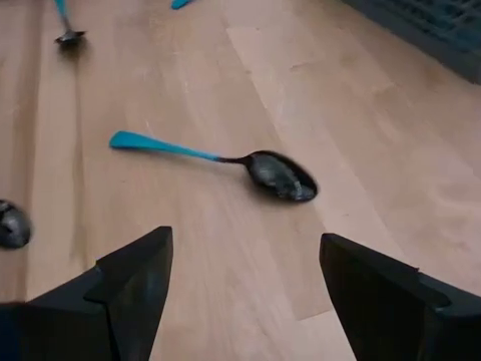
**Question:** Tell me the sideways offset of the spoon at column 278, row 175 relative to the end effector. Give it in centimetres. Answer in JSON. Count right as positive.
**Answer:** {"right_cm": 3.7}

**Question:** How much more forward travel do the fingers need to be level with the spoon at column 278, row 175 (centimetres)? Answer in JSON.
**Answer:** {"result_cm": 15.7}

